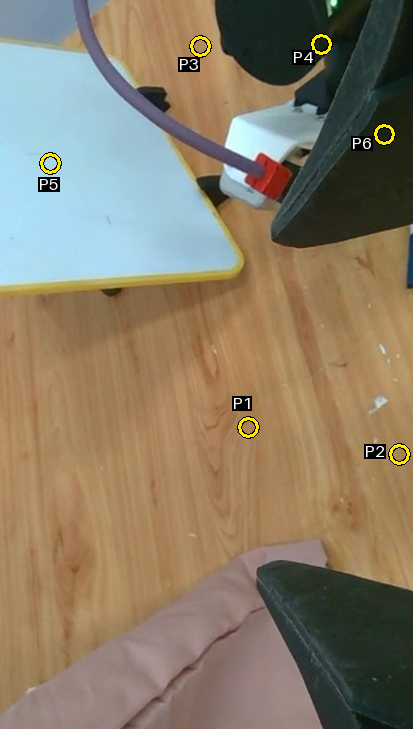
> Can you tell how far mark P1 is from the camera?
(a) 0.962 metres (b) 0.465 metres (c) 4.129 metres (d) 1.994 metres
(b) 0.465 metres
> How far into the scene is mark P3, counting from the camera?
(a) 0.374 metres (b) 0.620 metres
(b) 0.620 metres
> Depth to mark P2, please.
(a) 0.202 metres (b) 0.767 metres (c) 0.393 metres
(c) 0.393 metres
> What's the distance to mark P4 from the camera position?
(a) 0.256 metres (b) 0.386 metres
(a) 0.256 metres
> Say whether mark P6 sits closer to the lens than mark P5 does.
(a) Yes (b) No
(a) Yes
